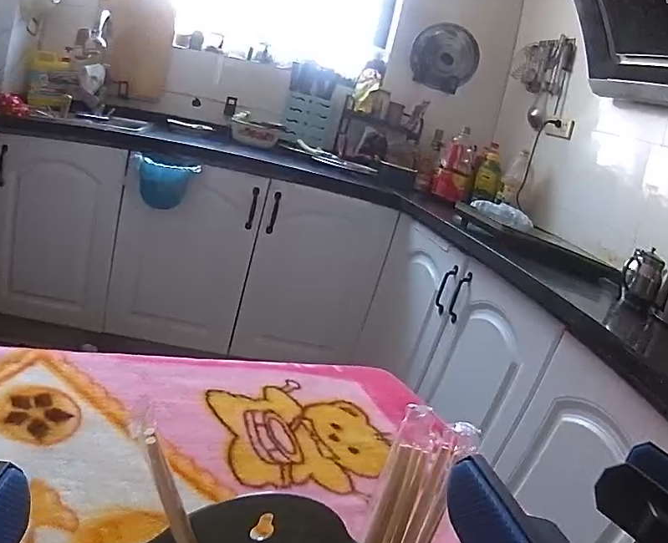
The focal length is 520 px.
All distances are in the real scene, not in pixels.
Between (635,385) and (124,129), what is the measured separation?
1.384 metres

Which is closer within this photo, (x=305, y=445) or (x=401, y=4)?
(x=305, y=445)

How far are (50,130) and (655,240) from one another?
172.0 centimetres

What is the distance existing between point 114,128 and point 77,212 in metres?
0.269

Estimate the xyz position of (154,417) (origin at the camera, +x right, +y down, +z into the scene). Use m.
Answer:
(-0.175, 0.143, 0.472)

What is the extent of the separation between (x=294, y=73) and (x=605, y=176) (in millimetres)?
1188

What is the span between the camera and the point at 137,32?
1685 mm

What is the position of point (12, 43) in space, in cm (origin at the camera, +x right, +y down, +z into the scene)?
(-102.5, -81.7, 137.0)

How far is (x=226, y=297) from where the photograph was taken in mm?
1547

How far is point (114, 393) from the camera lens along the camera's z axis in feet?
1.594

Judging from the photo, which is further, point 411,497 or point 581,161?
point 581,161

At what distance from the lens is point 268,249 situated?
1.522 m

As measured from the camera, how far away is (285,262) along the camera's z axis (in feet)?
5.076

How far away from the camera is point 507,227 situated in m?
1.187

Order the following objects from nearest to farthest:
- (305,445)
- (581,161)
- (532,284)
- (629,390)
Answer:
(305,445), (629,390), (532,284), (581,161)

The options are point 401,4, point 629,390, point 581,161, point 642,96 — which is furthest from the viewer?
point 401,4

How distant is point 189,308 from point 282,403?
1033 millimetres

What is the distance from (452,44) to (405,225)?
0.950 m

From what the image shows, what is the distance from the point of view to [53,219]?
1.341 metres

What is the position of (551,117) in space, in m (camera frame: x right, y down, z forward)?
(0.842, -0.590, 1.781)

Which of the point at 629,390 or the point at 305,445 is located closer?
the point at 305,445

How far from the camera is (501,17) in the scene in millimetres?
1994

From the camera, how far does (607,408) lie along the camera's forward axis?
2.277ft
